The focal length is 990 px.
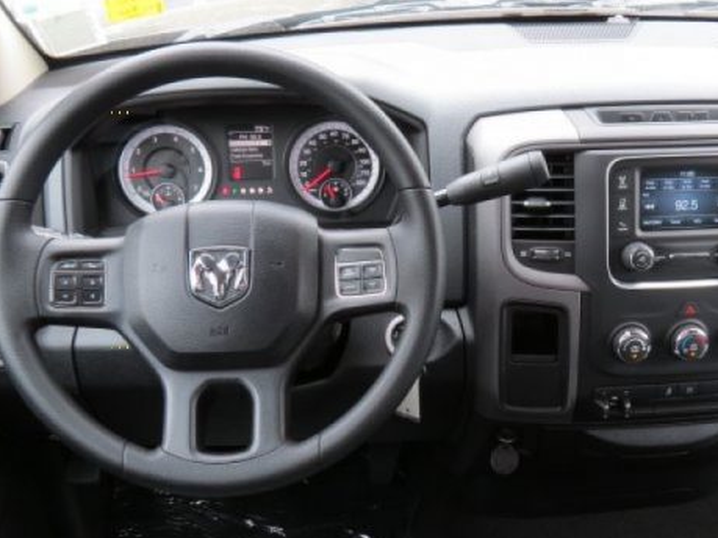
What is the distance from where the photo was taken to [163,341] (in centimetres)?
151

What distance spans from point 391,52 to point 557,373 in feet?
2.46

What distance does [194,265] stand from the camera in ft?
4.97

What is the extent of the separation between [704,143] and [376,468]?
109 centimetres

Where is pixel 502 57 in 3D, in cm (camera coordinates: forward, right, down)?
(202, 30, -44)

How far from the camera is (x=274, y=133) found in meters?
1.94

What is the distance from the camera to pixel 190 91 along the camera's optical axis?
6.13 feet

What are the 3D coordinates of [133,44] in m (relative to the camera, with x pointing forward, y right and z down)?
(2.20, -0.49, -0.49)

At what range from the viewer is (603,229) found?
1.82 metres

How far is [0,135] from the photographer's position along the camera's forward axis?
197 centimetres

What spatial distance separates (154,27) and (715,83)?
120cm

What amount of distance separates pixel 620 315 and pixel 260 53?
0.86 metres

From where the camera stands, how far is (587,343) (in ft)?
6.21

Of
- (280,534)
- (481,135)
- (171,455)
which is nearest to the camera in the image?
(171,455)

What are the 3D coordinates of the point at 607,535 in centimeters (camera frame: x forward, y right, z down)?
(266, 68, 73)

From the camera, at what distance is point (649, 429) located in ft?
6.80

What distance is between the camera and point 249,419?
2.08 meters

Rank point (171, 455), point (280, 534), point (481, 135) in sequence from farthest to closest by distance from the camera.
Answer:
point (280, 534) > point (481, 135) > point (171, 455)

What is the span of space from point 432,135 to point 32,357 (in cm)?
83

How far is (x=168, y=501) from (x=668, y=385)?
1270mm

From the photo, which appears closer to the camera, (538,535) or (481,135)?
(481,135)

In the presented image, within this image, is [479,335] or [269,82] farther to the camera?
[479,335]

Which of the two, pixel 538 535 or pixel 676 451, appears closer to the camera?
pixel 676 451
